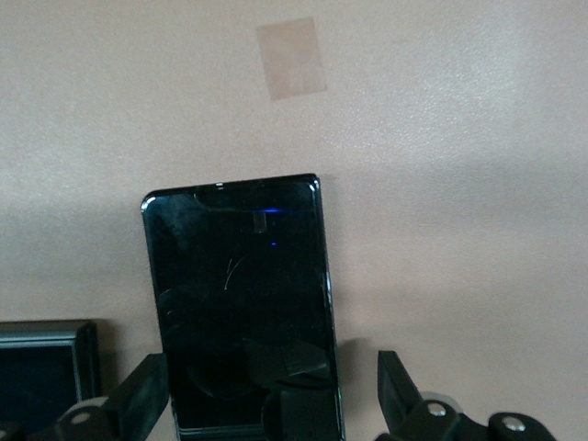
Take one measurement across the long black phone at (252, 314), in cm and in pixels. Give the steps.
Actual span ≈ 6.9 cm
Endpoints: (159, 324), (331, 306)
Span in pixels = √((331 - 159)² + (324 - 306)²) = 173 px
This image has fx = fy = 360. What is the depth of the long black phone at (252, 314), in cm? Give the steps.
Distance from the camera = focal length × actual span / span in pixels = 360 × 6.9 / 173 = 14.4 cm
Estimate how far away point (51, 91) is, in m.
0.14
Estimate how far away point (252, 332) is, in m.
0.14
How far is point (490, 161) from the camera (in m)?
0.15
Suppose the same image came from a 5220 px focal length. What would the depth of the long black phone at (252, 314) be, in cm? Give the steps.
Distance from the camera = focal length × actual span / span in pixels = 5220 × 6.9 / 173 = 208.2 cm
